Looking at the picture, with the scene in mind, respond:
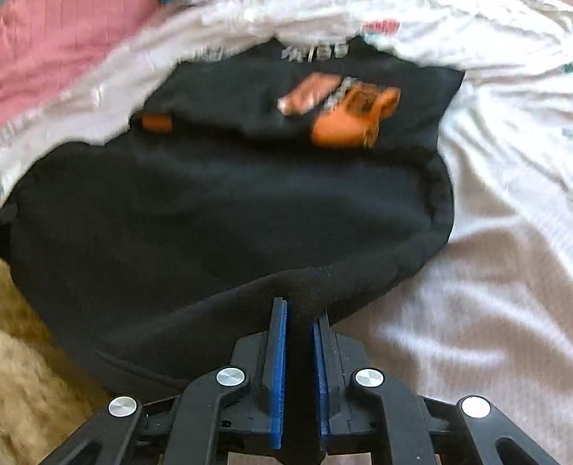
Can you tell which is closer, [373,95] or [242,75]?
[373,95]

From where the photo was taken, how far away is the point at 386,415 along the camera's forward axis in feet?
0.21

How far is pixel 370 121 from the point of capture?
0.939 ft

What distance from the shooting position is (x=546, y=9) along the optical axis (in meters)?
0.40

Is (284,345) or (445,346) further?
(445,346)

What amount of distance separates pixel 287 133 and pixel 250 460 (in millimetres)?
257

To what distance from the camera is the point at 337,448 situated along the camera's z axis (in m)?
0.07

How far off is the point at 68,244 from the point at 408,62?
419 mm

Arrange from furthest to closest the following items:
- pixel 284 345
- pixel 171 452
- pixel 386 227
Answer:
pixel 386 227 > pixel 284 345 > pixel 171 452

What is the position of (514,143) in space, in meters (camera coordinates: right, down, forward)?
(0.208, -0.081, 0.259)

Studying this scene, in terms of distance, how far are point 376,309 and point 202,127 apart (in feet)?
0.83

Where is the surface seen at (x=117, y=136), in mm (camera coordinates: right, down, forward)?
(-212, -118, 385)

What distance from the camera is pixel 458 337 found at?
174mm

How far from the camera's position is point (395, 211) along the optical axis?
0.23 m

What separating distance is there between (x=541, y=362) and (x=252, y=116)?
12.78 inches

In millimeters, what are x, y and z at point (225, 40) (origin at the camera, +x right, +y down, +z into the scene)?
(-106, -323, 517)

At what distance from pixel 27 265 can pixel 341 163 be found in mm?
320

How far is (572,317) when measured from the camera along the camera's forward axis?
5.97 inches

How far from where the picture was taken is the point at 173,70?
466 mm

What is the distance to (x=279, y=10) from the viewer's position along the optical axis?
0.57 metres

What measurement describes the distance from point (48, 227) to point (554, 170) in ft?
1.59

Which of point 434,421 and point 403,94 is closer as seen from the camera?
point 434,421

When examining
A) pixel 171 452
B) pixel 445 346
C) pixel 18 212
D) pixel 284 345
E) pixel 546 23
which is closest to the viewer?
pixel 171 452
